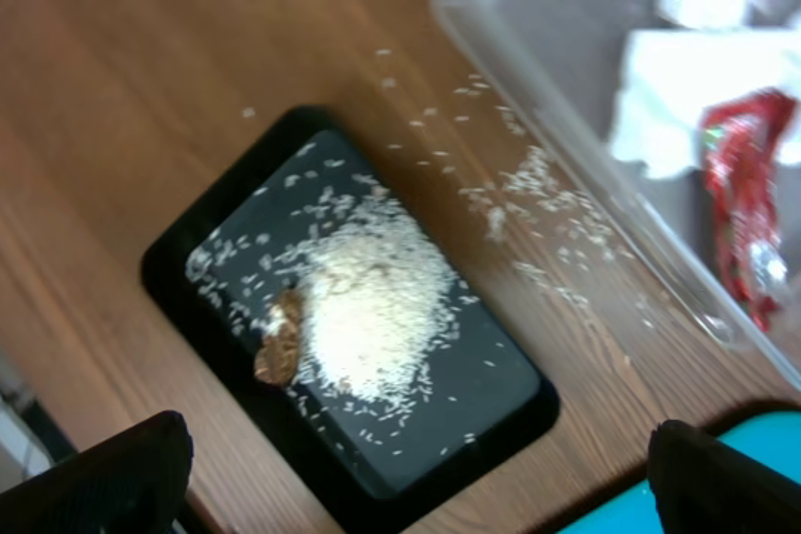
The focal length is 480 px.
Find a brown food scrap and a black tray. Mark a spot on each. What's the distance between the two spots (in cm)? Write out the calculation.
Brown food scrap: at (278, 356), depth ≈ 35.3 cm
Black tray: at (380, 487), depth ≈ 38.2 cm
Difference across the image ≈ 13.1 cm
Depth difference = 38.2 - 35.3 = 2.9 cm
Distance = sqrt(difference across the image^2 + depth difference^2) = sqrt(13.1^2 + 2.9^2) = 13.4 cm
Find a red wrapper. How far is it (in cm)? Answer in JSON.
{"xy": [745, 123], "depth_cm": 27.5}
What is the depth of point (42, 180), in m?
0.390
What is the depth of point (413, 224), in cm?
34.7
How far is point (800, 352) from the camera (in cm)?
32.2
